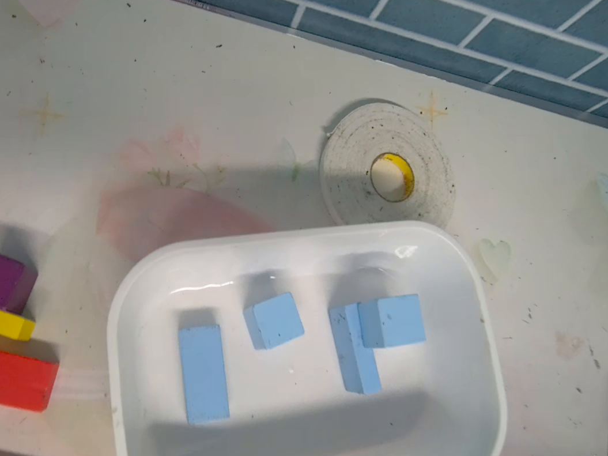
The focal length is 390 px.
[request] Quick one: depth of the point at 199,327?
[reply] ~9.9 inches
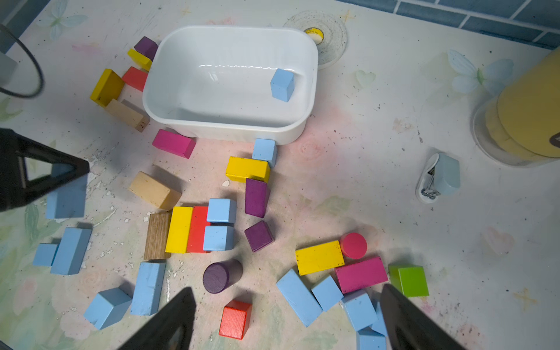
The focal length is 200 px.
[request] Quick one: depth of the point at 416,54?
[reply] ~13.8 inches
